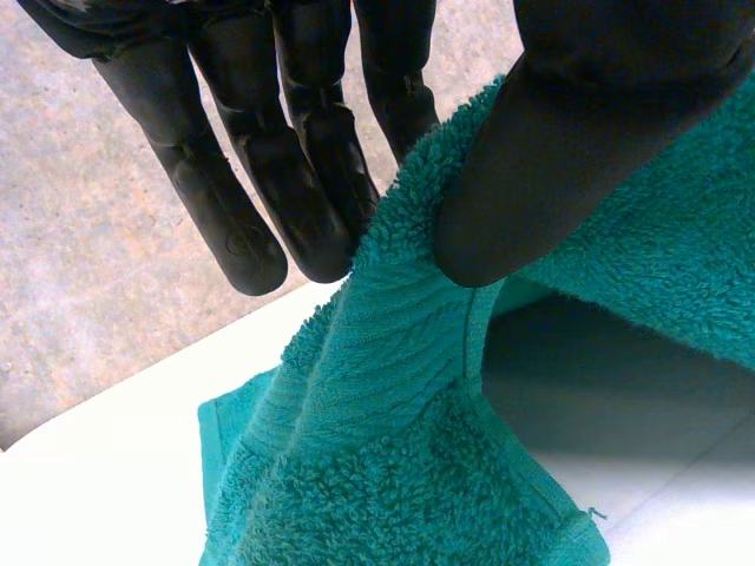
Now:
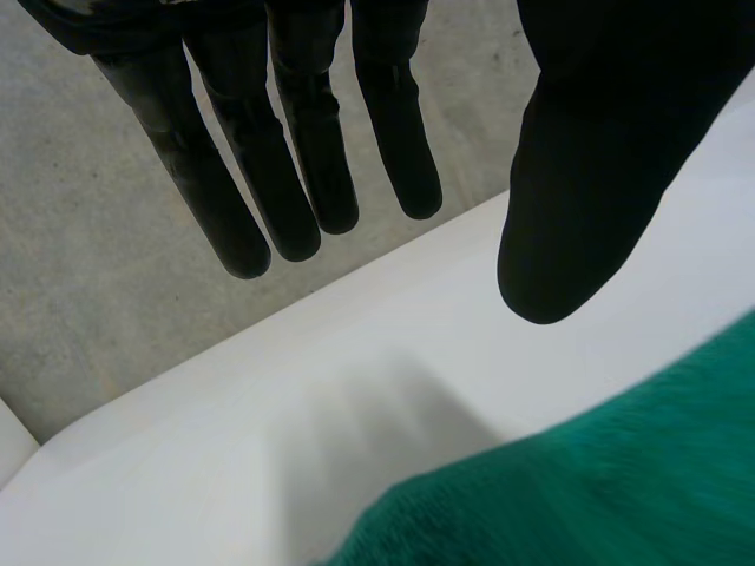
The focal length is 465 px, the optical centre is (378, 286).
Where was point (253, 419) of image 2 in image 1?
[196, 421]
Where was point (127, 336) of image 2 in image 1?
[85, 353]
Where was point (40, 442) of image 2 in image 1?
[3, 449]
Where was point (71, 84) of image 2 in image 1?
[36, 137]
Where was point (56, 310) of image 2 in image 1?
[19, 331]
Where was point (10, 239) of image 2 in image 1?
out of view
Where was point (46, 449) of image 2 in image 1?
[10, 454]
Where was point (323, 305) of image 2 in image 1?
[259, 326]
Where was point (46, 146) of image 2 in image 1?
[13, 190]
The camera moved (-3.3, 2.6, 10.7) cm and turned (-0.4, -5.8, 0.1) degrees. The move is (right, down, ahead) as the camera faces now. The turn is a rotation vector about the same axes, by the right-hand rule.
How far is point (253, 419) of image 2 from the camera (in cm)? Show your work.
Match in image 1: (196, 421)
Lens distortion: small
Corrected for the turn = (196, 421) rotated by (0.4, 5.8, -0.1) degrees = (249, 413)
Parallax in y = 413 - 419 = -6 px, too small to triangulate
Depth by eye ≈ 30.6 cm
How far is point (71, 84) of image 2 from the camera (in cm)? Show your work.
Match in image 1: (36, 137)
Lens distortion: small
Corrected for the turn = (36, 137) rotated by (0.4, 5.8, -0.1) degrees = (103, 144)
Parallax in y = 144 - 84 = 60 px
Pixels from centre = 144 - 286 = -142 px
Depth = (focal length × move down - pixels from centre × move ahead) / parallax = (465 × 2.6 - (-142) × 10.7) / 60 = (1209 - (-1519.4)) / 60 = 2728.4 / 60 = 45.5 cm
